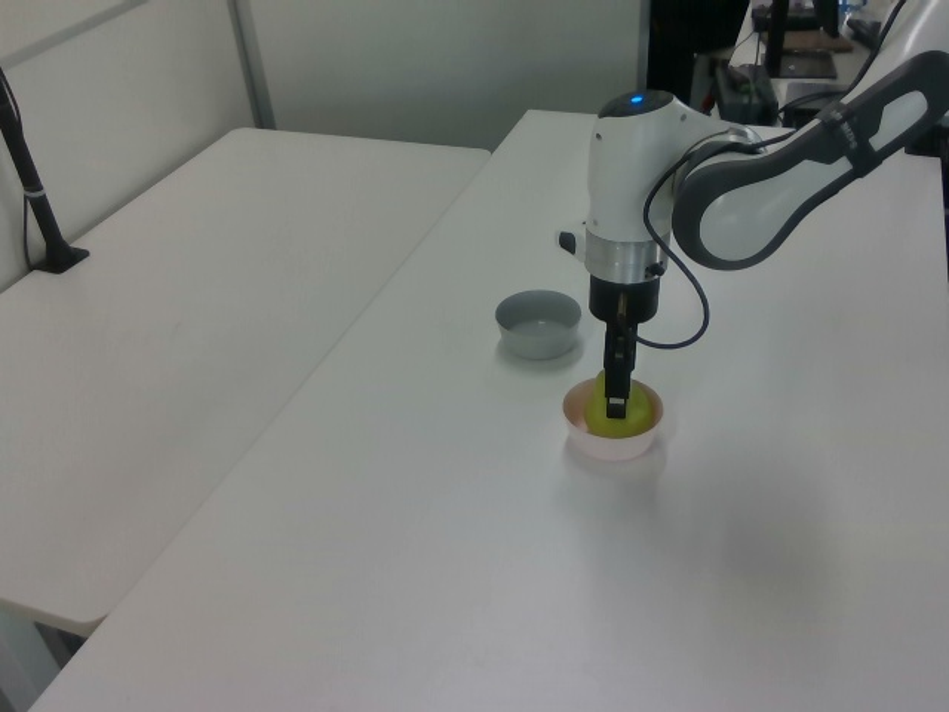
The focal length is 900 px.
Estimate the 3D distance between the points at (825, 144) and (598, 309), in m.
0.289
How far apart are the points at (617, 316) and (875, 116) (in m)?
0.314
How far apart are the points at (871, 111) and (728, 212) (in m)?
0.136
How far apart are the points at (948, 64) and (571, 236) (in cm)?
37.8
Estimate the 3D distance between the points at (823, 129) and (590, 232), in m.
0.245
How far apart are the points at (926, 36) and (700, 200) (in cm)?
21.8
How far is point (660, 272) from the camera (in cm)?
90.9
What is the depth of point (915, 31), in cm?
74.2
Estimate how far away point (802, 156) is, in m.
0.757
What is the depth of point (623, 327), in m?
0.951
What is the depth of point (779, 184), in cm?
76.6
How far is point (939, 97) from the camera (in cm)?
73.5
